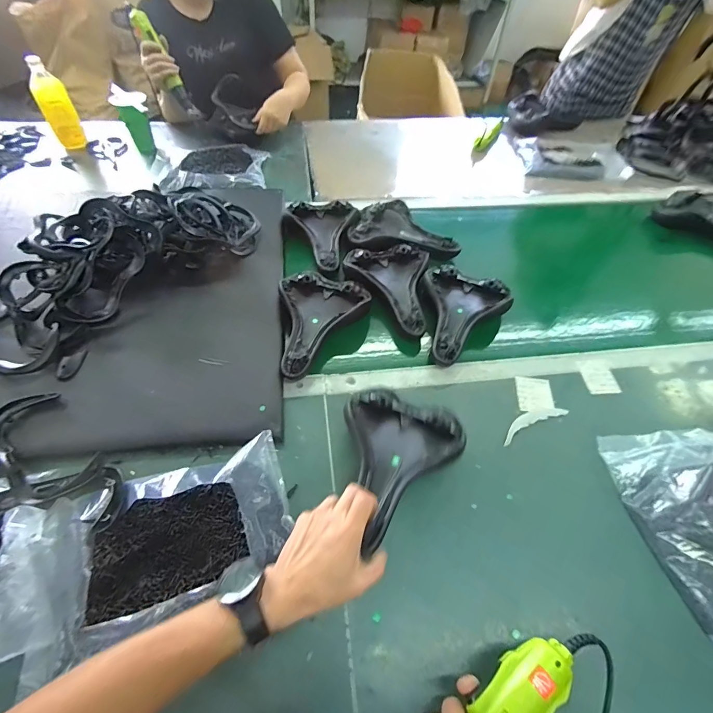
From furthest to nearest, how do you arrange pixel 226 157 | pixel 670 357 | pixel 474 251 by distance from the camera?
pixel 474 251 → pixel 226 157 → pixel 670 357

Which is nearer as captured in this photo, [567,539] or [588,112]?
[567,539]

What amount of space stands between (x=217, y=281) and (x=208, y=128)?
0.729m

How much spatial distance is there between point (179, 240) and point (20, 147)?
30.49 inches

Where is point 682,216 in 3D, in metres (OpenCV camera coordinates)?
(0.846, -0.362, 0.989)

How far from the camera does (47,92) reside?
3.263ft

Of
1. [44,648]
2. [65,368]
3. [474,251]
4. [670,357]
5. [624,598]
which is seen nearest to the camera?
[44,648]

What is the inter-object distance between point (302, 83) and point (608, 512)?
4.438 feet

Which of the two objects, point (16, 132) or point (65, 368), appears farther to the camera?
point (16, 132)

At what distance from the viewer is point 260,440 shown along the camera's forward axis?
0.542m

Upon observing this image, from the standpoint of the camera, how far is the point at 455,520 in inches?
21.00

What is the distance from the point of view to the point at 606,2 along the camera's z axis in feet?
3.490

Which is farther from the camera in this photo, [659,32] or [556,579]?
[659,32]

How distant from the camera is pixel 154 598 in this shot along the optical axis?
44.1 cm

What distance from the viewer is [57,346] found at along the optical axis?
2.057 feet

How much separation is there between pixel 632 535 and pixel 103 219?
100.8cm

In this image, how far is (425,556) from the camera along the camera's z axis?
20.13 inches

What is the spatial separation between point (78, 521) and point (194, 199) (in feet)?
2.096

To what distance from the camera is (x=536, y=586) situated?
0.481m

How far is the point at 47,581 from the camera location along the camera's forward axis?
44.0 centimetres

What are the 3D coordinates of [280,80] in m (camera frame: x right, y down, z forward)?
(-0.243, -0.885, 1.225)

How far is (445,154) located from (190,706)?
4.722 ft

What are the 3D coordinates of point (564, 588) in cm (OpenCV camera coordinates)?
(26.1, 29.1, 47.8)
